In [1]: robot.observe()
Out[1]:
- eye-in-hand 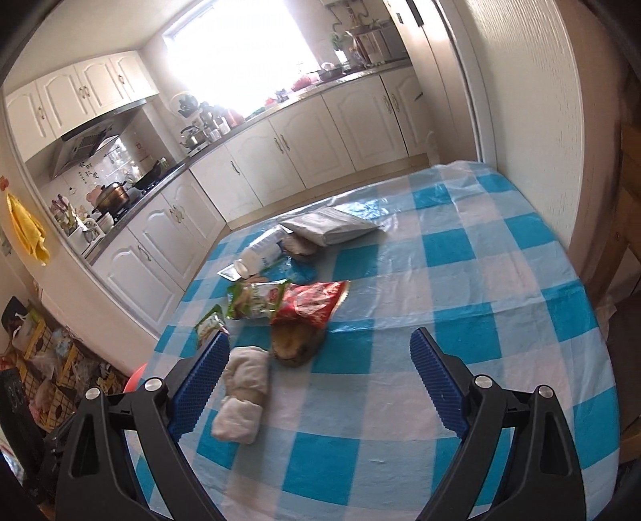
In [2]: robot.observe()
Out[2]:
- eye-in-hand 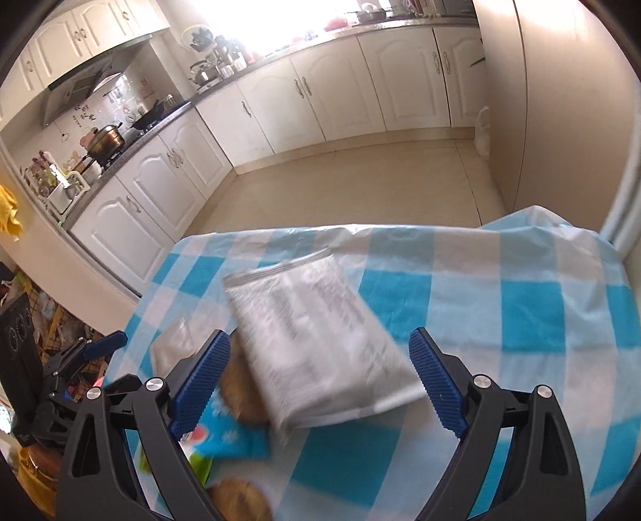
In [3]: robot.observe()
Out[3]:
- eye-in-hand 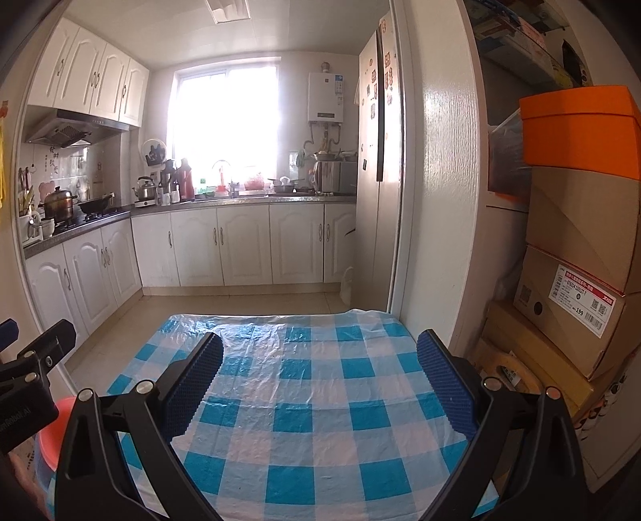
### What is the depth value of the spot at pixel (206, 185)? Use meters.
2.148 m

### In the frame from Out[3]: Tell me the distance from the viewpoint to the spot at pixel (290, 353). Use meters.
0.454 m

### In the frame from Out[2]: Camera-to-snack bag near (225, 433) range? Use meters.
0.137 m

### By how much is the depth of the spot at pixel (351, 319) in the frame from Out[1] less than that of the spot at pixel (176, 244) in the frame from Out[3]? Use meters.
1.499 m

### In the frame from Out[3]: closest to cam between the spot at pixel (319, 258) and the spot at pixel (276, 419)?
the spot at pixel (276, 419)

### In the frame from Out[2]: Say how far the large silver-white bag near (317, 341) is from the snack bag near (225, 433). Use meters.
0.100 m

